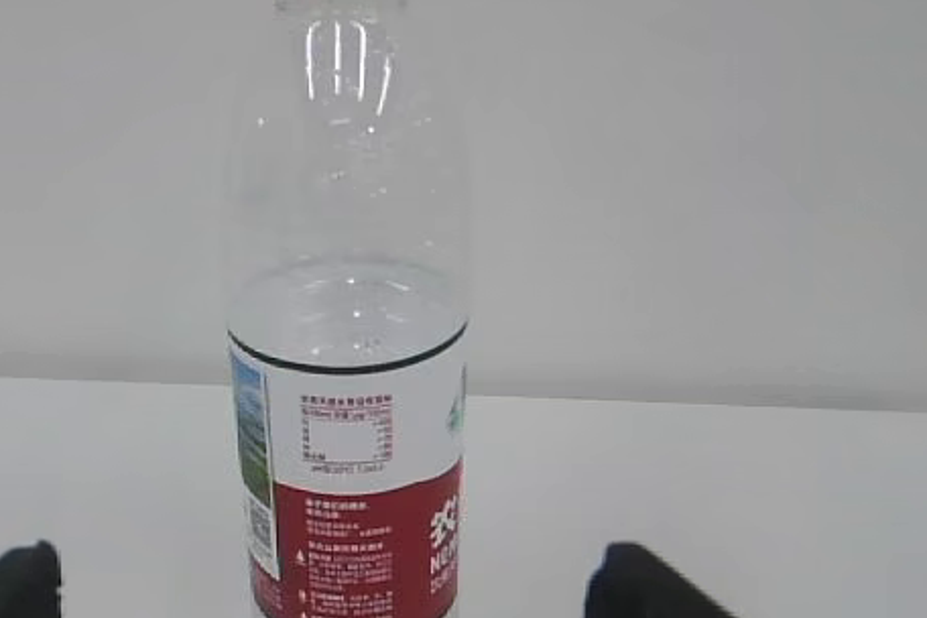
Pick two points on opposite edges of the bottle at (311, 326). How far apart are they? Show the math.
True size: about 5.7 cm
Endpoints: (228, 326), (464, 326)
Apparent size = 464 - 228 = 236 px
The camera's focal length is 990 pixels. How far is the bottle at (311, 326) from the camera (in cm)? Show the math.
Distance from the camera = focal length * true size / apparent size = 990 * 5.7 / 236 = 23.9 cm
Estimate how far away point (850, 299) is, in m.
0.42
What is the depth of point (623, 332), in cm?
44.6
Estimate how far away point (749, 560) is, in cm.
34.8
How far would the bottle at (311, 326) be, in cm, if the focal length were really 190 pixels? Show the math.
Distance from the camera = focal length * true size / apparent size = 190 * 5.7 / 236 = 4.6 cm
